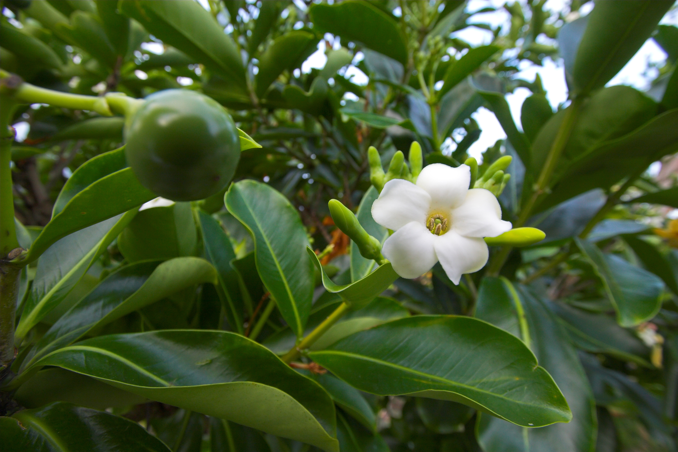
Q1. how wide the white petal @ x=445, y=184 is? Use inches.
A1. The white petal @ x=445, y=184 is approximately 1.1 inches in width.

Q2. From this photo, how wide is the elongated bud @ x=517, y=237? Use inches.
A2. To grasp the elongated bud @ x=517, y=237, the gripper must open about 0.4 inches.

Q3. How far from the camera would you say the white petal @ x=445, y=184 is? Use inches.
A3. In camera coordinates, the white petal @ x=445, y=184 has a depth of 9.2 inches.

